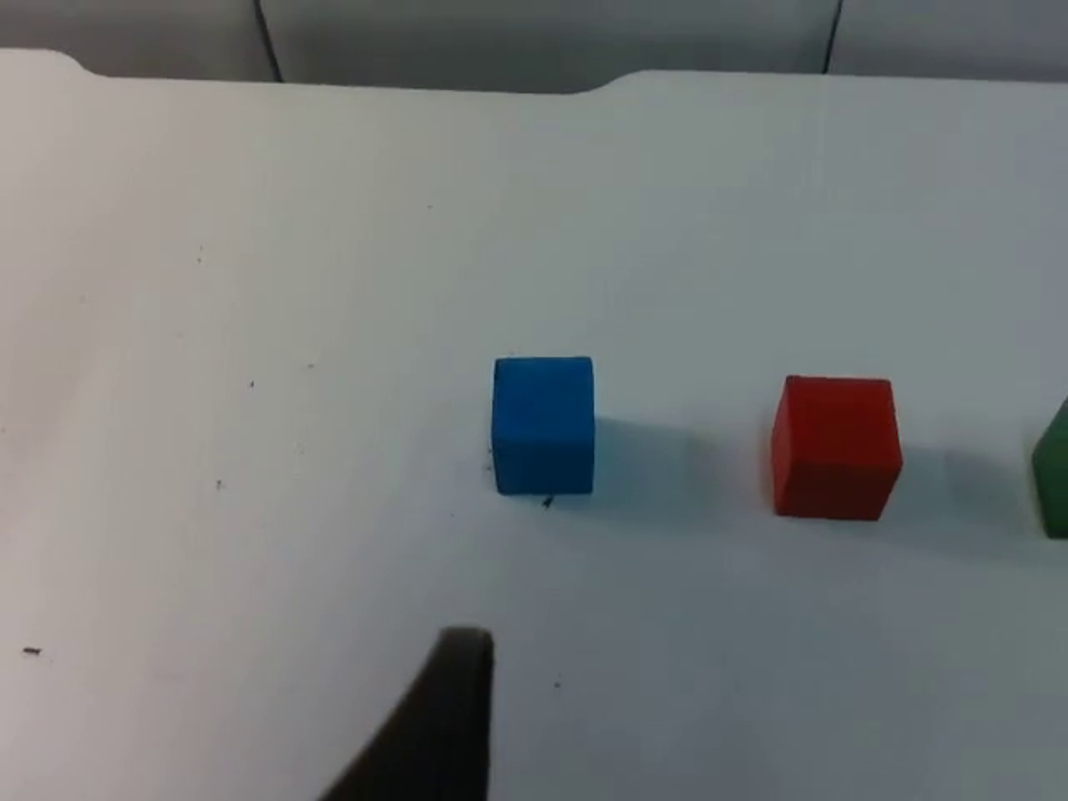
How much jaw opening does the blue cube at [543, 424] require?
48 millimeters
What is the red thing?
A cube-shaped block
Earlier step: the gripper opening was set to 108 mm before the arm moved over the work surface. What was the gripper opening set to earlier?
108 mm
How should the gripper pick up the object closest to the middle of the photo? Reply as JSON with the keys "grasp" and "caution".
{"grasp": "Close the jaws on two opposite flat sides and lift straight up", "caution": "Keep clear of the object to its right"}
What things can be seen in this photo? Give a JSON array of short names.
["blue cube", "red cube", "green block, partly cut off", "white surface", "dark gripper finger", "grey panels in the background"]
